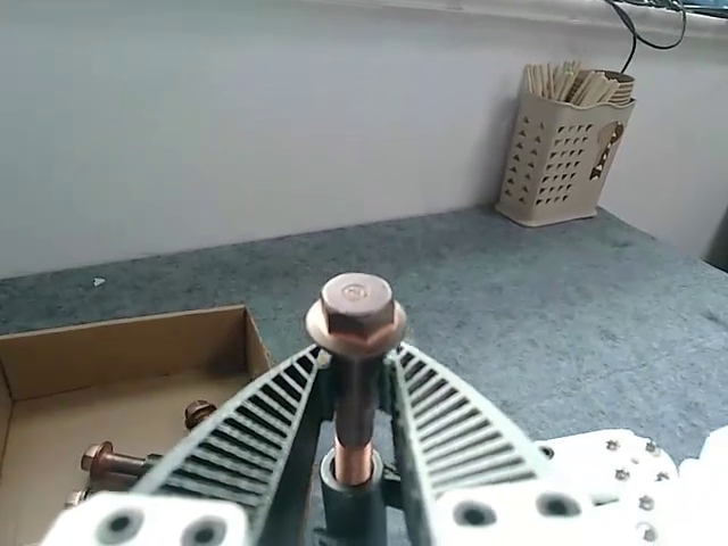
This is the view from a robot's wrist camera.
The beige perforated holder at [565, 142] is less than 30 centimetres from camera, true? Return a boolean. False
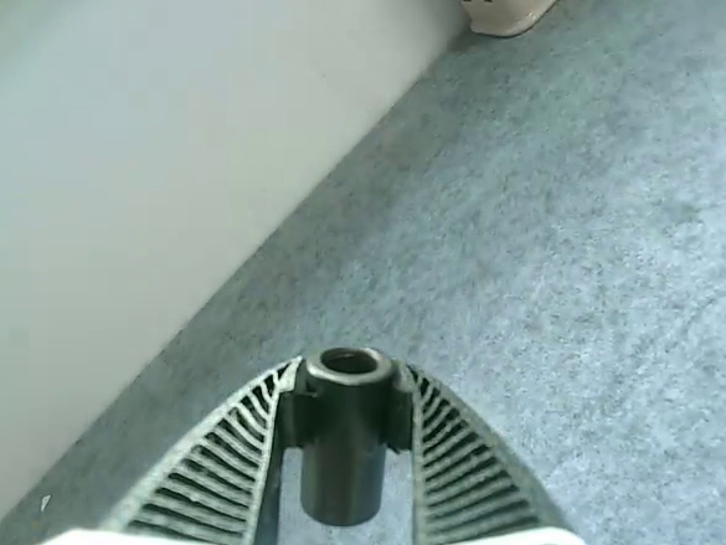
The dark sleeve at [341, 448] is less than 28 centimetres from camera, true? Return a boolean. True
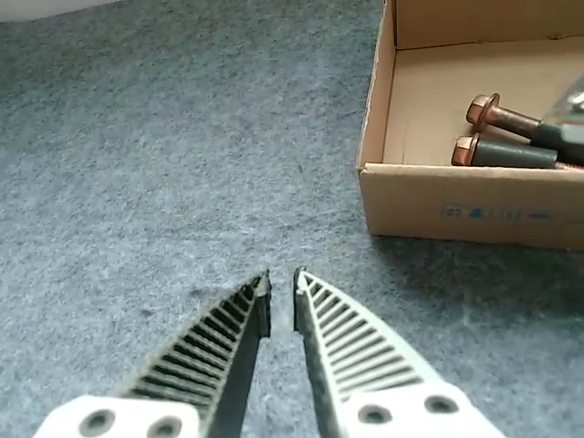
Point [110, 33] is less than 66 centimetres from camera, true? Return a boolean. True
